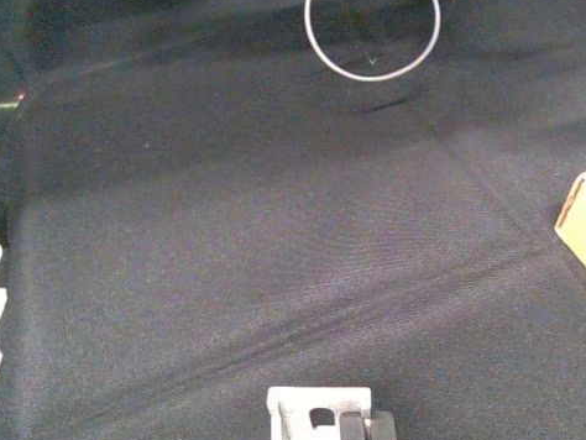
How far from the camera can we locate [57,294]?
0.26 metres

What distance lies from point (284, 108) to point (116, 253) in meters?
0.14

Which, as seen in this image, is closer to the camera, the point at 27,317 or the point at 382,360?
the point at 382,360

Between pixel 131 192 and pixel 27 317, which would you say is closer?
pixel 27 317

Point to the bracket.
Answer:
[312, 436]

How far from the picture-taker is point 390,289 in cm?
23.4

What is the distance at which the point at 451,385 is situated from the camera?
0.20 m

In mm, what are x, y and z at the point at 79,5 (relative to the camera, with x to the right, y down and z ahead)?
(-177, -179, 430)

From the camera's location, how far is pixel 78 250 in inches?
10.67

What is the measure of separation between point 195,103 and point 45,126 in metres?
0.10

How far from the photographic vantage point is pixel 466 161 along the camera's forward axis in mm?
282

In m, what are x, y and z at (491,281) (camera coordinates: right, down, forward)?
(0.097, 0.030, 0.231)

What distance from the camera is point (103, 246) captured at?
0.27 meters

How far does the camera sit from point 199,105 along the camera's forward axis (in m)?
0.34

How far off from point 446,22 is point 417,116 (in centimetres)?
11.3

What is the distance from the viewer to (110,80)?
0.36 metres

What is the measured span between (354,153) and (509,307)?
0.418ft

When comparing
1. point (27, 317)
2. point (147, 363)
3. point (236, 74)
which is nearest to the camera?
point (147, 363)
